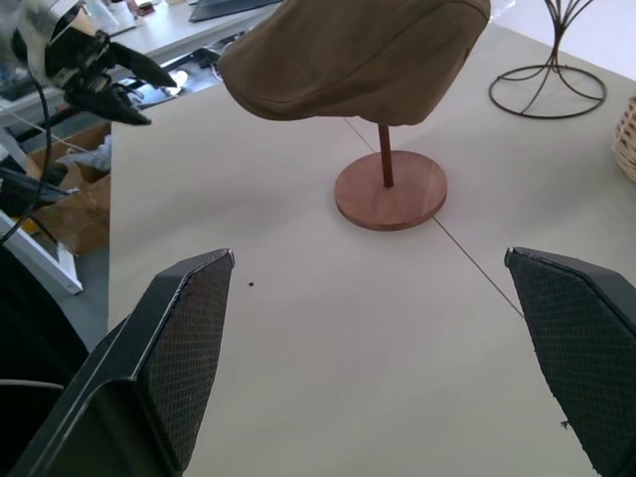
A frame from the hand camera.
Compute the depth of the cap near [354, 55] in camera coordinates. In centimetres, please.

around 30.3 cm

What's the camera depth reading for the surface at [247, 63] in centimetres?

around 34.1 cm

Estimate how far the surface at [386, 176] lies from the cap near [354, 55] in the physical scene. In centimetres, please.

around 20.4 cm

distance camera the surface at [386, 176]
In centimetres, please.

around 48.7 cm

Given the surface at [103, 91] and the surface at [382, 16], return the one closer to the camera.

the surface at [382, 16]

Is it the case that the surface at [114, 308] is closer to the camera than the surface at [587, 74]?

yep

